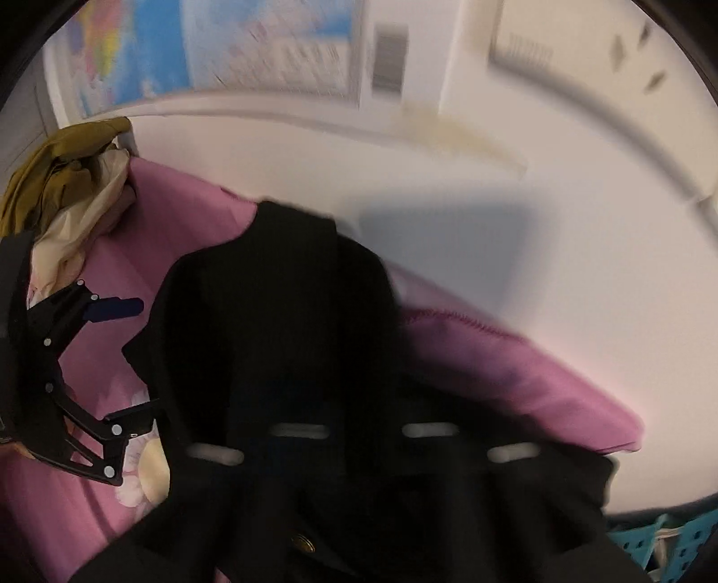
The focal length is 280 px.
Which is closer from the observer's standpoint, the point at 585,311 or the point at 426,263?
the point at 585,311

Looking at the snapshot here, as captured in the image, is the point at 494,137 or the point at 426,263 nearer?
the point at 494,137

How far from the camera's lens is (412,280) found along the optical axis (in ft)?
0.508

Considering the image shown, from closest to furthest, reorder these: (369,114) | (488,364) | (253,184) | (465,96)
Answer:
(465,96) < (369,114) < (488,364) < (253,184)

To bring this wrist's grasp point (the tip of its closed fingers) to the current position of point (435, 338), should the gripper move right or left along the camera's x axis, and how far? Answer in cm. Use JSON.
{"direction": "right", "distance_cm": 4.0}

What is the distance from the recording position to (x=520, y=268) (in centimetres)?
11.8

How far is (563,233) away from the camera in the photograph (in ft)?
0.296

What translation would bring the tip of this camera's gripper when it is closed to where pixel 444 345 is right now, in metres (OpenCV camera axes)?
(0.046, -0.017, 0.019)

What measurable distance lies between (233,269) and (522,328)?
6.57 inches

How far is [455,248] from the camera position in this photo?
134mm

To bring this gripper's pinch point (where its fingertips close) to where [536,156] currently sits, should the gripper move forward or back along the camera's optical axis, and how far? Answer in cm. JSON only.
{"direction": "back", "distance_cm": 5.3}

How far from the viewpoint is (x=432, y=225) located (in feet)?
0.435

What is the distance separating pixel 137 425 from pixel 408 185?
0.656 feet

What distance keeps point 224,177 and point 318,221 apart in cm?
12.8

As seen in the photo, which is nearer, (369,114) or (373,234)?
(369,114)

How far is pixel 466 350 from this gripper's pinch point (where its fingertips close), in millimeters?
62

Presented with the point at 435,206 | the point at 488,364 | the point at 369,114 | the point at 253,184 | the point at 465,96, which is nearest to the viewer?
the point at 465,96

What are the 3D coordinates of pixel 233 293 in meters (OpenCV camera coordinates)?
(-0.068, -0.009, 0.138)

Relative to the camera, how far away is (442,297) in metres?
0.154

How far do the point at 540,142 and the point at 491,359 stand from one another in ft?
0.375

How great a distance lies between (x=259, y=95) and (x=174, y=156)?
18.9 cm

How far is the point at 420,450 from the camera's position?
7.4 cm

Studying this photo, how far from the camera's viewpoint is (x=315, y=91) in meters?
0.104

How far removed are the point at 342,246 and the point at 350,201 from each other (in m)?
0.031

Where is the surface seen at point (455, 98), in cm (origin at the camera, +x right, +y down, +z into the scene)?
(3.6, -7.9, 7.7)

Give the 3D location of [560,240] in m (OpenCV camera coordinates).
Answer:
(0.086, -0.030, 0.093)

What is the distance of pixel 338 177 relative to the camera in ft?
0.471
